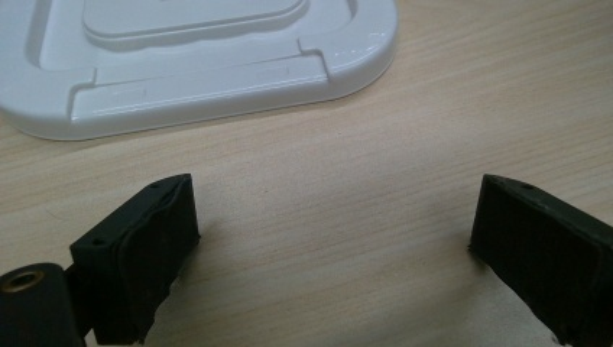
**Question:** Estimate the camera's range to the surface at (106, 104).
**Answer:** 4.5 inches

**Question:** does the surface at (314, 334) sit closer to the lens than the surface at (71, 16) does
True or false?
**Answer:** True

**Question:** what's the real distance the surface at (502, 331) to the surface at (485, 286)
**Answer:** 0.5 inches

**Question:** Compared with the surface at (476, 42), is the surface at (219, 208) farther from the camera? True or false?
**Answer:** False

